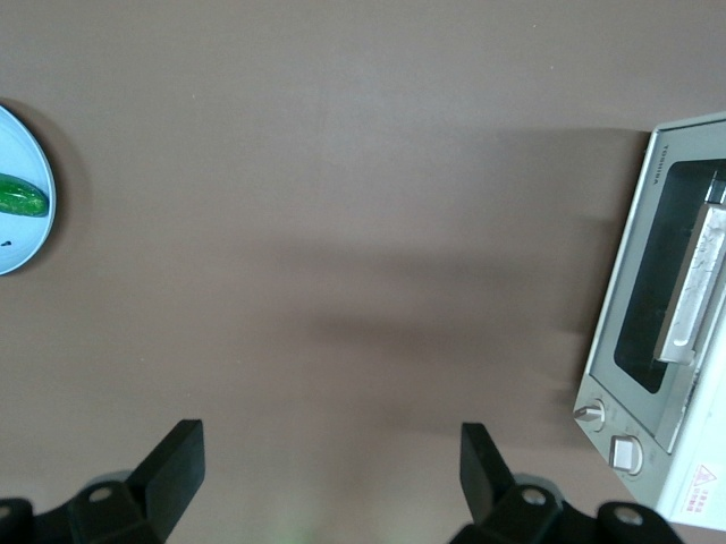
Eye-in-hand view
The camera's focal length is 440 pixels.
The knobs at pixel [590, 413] lies at roughly 0.492m from the camera.
In camera coordinates, the spot at pixel [302, 424] has a depth of 0.607m.
The distance from the camera to the spot at pixel [298, 440] is 0.612m.
In this image, the depth of the spot at pixel [532, 359] is roughly 0.573m.
The knobs at pixel [590, 413] and the spot at pixel [258, 132] are 0.506m apart.
Measured from the camera, the closer of the spot at pixel [700, 275] and the spot at pixel [258, 132] is the spot at pixel [700, 275].
The real-world distance between the spot at pixel [695, 285] and the spot at pixel [700, 275] is approximately 0.008m.
